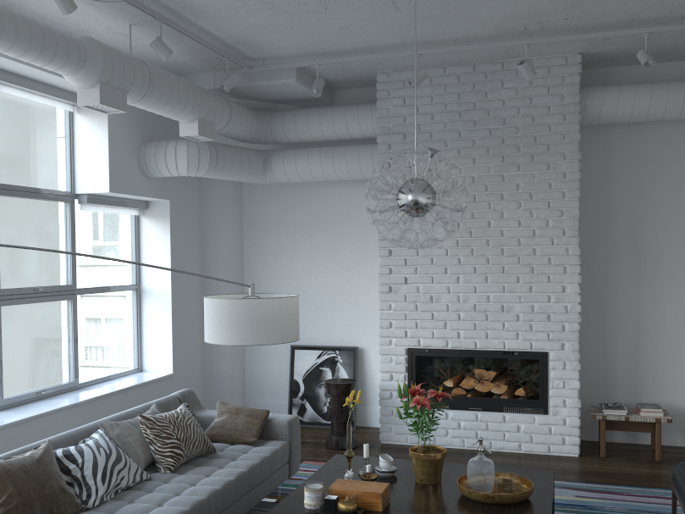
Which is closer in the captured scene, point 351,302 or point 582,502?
point 582,502

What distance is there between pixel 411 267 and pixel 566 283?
1266mm

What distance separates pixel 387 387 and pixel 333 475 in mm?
2328

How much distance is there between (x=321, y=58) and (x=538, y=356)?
9.79ft

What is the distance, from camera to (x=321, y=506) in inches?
142

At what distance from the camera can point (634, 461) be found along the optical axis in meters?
5.90

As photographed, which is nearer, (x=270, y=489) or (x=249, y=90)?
(x=270, y=489)

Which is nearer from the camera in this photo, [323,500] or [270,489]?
[323,500]

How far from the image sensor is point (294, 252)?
7.37 m

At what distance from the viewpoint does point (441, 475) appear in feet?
13.3

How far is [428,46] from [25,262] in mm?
21597

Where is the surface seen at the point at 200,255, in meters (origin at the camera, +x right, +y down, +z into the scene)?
(-1.39, -0.02, 7.31)

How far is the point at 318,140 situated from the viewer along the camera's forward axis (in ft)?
22.6

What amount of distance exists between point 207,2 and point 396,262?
2.73 m

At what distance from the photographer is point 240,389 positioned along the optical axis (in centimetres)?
747

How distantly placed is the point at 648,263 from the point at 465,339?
1.69m

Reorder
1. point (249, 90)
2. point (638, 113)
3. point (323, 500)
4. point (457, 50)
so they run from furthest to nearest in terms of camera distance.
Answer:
point (249, 90)
point (638, 113)
point (457, 50)
point (323, 500)

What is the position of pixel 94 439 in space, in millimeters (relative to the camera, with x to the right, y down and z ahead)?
(-1364, 1005, 4063)

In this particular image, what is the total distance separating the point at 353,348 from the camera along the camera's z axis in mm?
7145

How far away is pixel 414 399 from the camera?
3.98 metres

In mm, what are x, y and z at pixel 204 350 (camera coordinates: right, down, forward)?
(-1359, 925, 7330)

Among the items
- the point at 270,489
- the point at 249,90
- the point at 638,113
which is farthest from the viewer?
the point at 249,90

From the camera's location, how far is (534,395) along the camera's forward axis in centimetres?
615
